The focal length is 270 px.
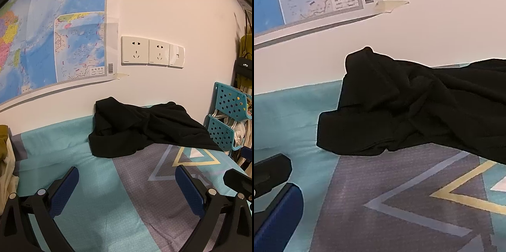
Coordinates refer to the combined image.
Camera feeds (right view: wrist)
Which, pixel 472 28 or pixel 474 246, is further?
pixel 472 28

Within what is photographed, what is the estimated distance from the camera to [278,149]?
0.379 metres

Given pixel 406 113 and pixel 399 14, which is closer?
pixel 406 113

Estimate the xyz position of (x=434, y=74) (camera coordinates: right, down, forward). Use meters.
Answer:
(0.068, -0.064, 0.323)

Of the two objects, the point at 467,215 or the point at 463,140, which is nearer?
the point at 467,215

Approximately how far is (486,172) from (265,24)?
0.401 metres

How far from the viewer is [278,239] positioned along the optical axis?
8.9cm

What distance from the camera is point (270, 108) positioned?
469 millimetres

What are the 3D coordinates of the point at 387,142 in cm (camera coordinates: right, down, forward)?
(0.8, 1.9, 30.5)

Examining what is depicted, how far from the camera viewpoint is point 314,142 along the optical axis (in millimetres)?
366

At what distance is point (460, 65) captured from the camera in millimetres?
399

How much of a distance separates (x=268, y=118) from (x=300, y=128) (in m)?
0.104

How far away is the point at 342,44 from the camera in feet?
1.336

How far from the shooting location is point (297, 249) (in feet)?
0.735

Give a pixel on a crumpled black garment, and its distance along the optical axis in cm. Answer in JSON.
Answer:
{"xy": [464, 109], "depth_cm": 28.7}

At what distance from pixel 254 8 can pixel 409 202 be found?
0.389 metres

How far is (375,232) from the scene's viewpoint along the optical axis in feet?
0.738

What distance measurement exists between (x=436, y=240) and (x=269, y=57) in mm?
397
